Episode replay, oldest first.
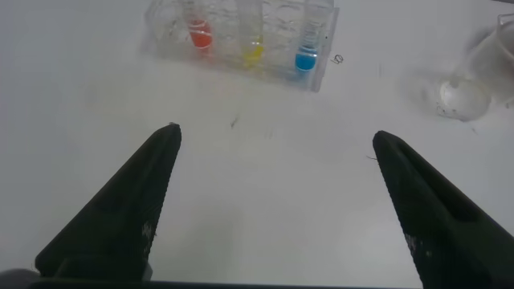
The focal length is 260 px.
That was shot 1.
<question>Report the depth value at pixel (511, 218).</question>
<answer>around 11.8 in</answer>
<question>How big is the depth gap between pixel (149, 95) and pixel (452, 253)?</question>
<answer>around 11.9 in</answer>
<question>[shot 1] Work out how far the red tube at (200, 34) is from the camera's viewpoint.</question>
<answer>around 13.9 in</answer>
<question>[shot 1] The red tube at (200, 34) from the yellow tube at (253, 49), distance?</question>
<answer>around 2.9 in</answer>
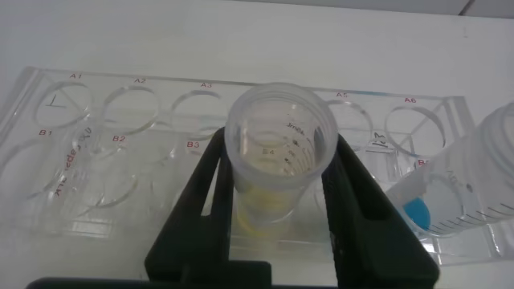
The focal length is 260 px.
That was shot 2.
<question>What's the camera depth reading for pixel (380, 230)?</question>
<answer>around 2.8 in</answer>
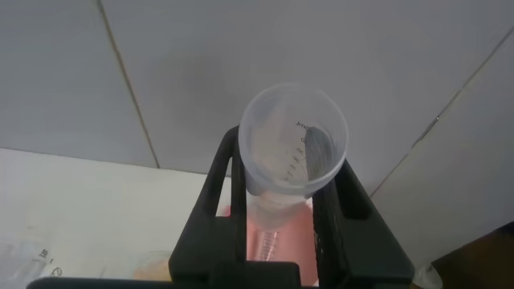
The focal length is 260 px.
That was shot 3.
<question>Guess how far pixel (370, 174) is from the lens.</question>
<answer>around 17.4 in</answer>
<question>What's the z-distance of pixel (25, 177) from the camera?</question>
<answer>around 17.6 in</answer>
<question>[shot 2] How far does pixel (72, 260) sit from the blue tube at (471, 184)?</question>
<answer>around 8.2 in</answer>
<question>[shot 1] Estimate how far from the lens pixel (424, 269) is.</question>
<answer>around 3.3 in</answer>
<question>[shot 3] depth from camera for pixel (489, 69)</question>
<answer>around 10.9 in</answer>
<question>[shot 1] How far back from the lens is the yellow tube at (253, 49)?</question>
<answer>around 13.7 in</answer>
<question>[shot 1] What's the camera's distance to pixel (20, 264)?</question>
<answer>around 11.5 in</answer>
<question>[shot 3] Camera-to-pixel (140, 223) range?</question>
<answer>around 16.1 in</answer>
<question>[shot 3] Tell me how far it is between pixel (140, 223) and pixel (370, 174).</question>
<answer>around 15.1 in</answer>
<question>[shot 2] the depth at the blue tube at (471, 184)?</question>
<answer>around 3.2 in</answer>
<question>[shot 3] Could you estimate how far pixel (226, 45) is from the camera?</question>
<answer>around 11.0 in</answer>
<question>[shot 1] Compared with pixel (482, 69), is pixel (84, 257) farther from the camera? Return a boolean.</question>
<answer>false</answer>
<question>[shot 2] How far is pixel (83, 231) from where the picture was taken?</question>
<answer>around 6.7 in</answer>
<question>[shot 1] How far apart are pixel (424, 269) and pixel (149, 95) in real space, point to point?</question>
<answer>around 14.7 in</answer>
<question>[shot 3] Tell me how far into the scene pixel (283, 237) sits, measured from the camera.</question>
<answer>around 15.4 in</answer>
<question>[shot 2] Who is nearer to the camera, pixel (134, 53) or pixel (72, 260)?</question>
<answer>pixel (72, 260)</answer>
